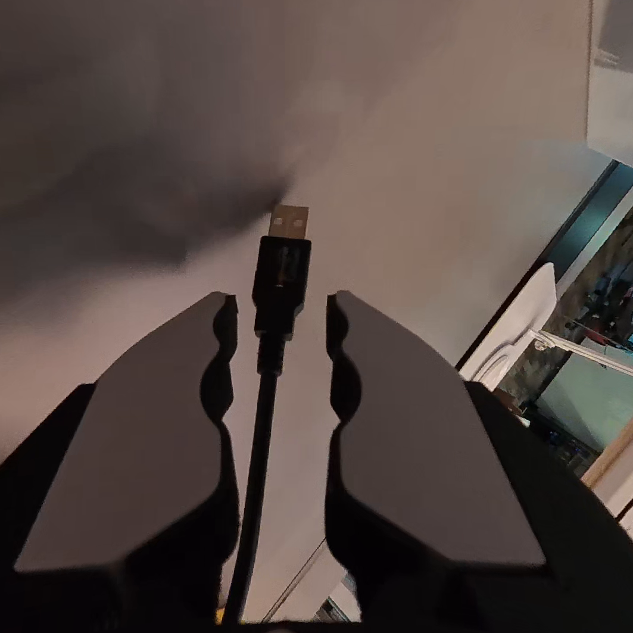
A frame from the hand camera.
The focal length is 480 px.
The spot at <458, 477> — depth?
3.0 in

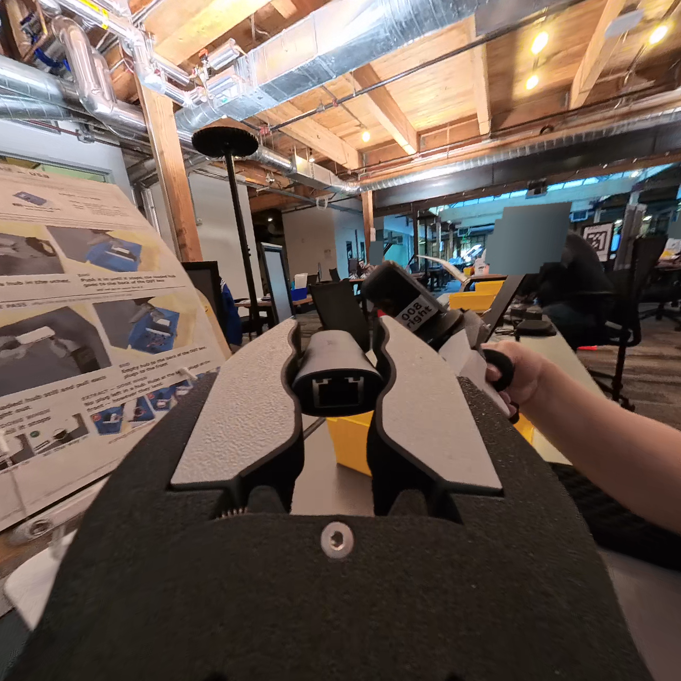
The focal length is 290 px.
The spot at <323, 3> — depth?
98.8 in

